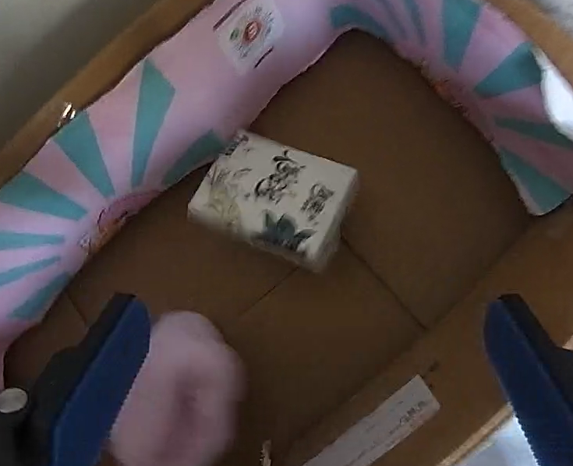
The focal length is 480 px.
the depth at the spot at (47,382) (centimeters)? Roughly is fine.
8 centimeters
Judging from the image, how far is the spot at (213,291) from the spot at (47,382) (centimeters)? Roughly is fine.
13 centimeters
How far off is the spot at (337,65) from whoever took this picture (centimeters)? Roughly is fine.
20 centimeters
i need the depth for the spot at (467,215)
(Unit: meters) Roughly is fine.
0.18 meters
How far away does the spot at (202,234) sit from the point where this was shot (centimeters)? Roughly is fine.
21 centimeters
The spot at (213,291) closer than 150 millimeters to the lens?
No
